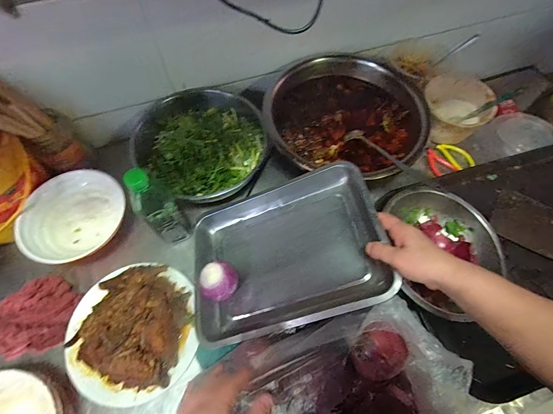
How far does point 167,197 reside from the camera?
496 mm

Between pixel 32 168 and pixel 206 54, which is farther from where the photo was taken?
pixel 206 54

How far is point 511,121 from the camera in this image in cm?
103.9

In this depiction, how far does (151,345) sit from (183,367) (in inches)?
2.62

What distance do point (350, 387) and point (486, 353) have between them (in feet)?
0.815

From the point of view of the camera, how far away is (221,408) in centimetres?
32.3

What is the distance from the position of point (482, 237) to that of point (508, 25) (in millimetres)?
876

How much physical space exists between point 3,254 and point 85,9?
1.666 ft

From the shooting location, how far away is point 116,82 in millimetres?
630

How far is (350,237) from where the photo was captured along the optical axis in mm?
498

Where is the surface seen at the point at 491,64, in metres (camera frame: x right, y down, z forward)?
(0.846, -0.562, 1.145)

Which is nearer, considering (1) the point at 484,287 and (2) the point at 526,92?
(1) the point at 484,287

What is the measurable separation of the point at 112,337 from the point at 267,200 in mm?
353

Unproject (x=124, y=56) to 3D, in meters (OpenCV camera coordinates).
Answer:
(-0.314, -0.310, 0.613)

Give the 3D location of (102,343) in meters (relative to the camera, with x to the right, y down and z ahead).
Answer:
(-0.271, 0.213, 0.466)

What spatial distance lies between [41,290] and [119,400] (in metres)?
0.236

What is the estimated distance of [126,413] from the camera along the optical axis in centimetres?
48.2

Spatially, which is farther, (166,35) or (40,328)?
(166,35)

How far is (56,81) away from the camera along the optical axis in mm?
579

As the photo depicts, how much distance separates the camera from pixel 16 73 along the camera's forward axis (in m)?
0.535

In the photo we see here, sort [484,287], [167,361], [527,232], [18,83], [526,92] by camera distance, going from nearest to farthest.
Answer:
[484,287] → [167,361] → [18,83] → [527,232] → [526,92]

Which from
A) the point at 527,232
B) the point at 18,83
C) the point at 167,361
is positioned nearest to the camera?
the point at 167,361

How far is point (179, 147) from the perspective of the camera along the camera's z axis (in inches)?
24.94
